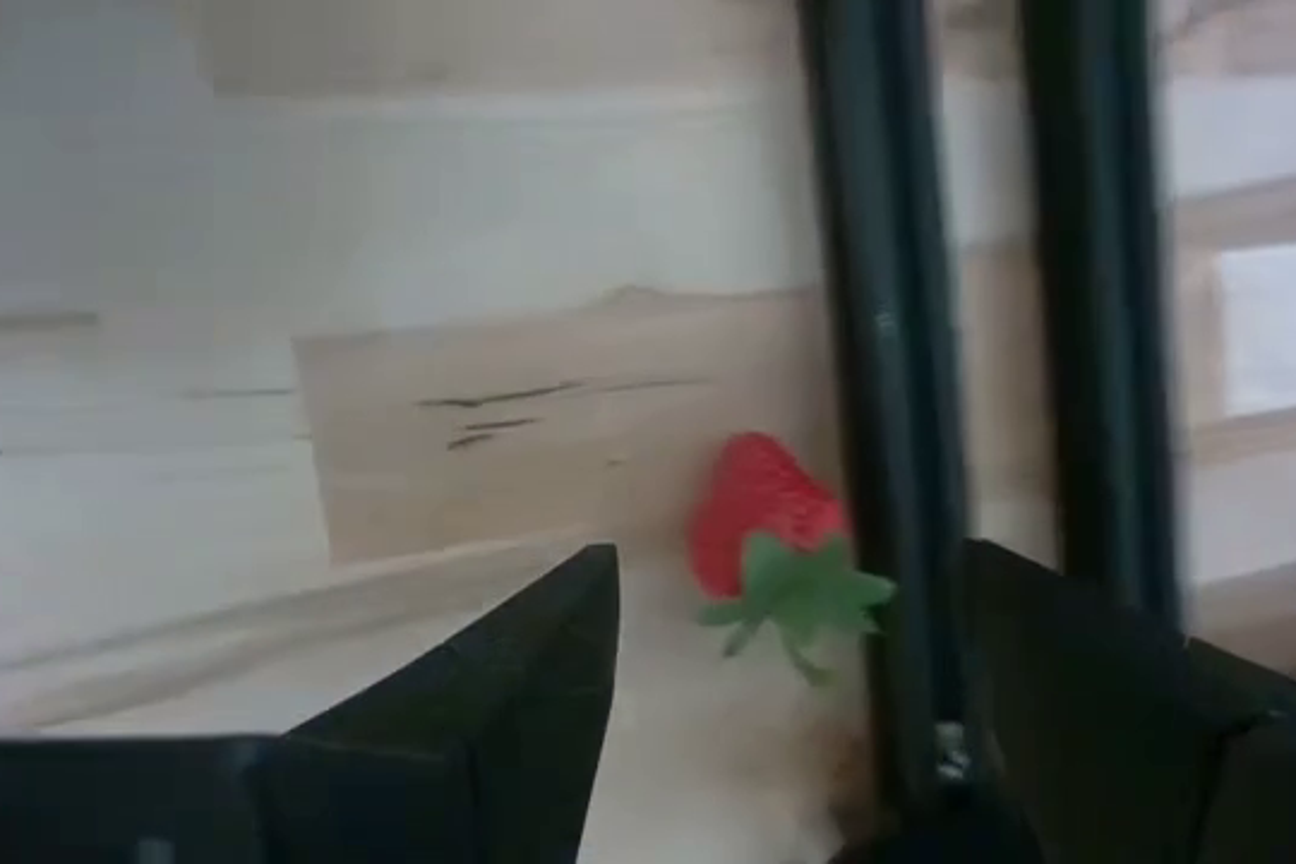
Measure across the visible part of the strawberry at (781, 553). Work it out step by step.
Actual size ≈ 3.7 cm
Opposite edges: (706, 626), (836, 501)
Size in pixels = sqrt((836 - 706)^2 + (626 - 501)^2) = 180 px
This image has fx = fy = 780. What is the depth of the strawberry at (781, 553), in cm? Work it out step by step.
Distance from the camera = focal length * actual size / size in pixels = 780 * 3.7 / 180 = 16.0 cm
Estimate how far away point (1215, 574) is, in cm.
18.4
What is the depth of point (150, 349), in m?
0.136
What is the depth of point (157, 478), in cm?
13.8
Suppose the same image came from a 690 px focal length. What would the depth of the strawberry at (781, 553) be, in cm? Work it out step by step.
Distance from the camera = focal length * actual size / size in pixels = 690 * 3.7 / 180 = 14.2 cm
